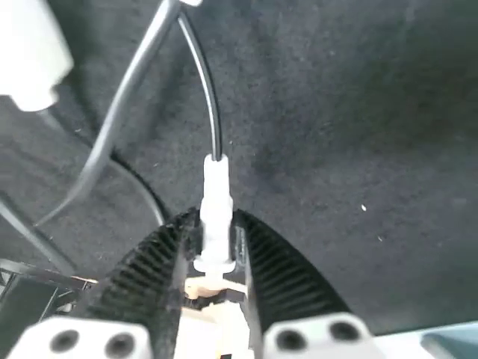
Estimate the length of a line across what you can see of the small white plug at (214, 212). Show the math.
Actual size ≈ 4.4 cm
Opposite edges: (214, 161), (214, 276)
Size in the image = 276 - 161 = 115 px
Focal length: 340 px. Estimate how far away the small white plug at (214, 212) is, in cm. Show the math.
Distance from the camera = focal length · actual size / size in the image = 340 · 4.4 / 115 = 13.0 cm
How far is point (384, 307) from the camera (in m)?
0.212
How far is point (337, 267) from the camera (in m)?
0.186
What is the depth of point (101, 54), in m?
0.112
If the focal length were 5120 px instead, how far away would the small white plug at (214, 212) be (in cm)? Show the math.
Distance from the camera = focal length · actual size / size in the image = 5120 · 4.4 / 115 = 195.9 cm
